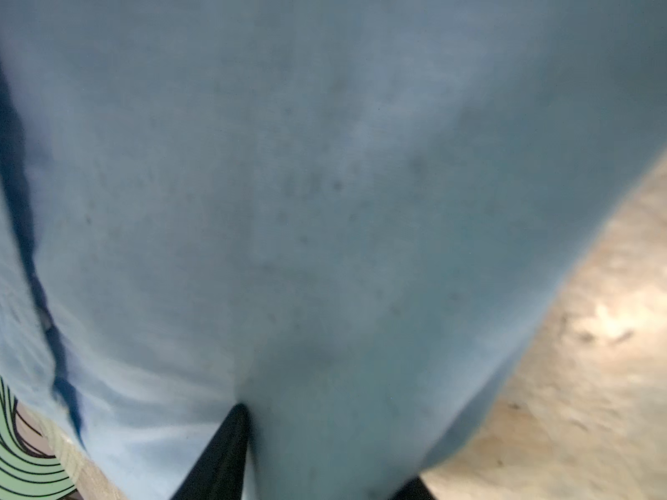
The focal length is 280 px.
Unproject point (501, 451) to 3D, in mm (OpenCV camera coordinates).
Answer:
(45, 51, 81)

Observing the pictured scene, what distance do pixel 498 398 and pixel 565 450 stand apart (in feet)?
0.058

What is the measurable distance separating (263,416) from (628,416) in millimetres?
88

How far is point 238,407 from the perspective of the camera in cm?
8.5

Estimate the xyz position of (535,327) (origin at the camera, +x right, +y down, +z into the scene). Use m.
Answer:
(0.044, 0.016, 0.068)

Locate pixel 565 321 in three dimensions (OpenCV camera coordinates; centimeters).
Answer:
(4.9, 1.4, 6.6)

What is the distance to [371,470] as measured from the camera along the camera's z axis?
7.5 cm

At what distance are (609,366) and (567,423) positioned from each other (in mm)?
17

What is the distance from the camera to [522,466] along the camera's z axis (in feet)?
0.262

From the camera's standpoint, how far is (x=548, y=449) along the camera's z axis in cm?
7.6

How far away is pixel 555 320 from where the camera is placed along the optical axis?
67mm

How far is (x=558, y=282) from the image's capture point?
0.063m

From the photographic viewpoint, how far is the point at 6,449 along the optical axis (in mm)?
315

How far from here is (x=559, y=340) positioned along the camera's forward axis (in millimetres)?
68

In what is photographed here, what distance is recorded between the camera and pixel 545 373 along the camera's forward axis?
2.78 inches
